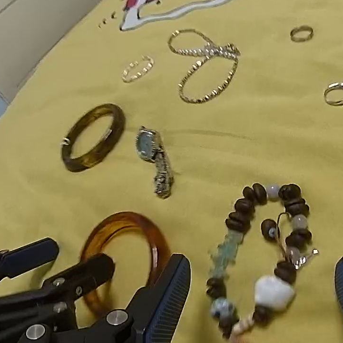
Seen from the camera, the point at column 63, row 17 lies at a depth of 115.5 cm.
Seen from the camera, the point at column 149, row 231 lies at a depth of 17.5 cm.
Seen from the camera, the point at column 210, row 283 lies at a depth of 13.4 cm.
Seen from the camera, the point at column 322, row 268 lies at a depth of 11.0 cm.
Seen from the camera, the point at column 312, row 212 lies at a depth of 12.7 cm.
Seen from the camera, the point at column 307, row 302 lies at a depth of 10.6 cm.
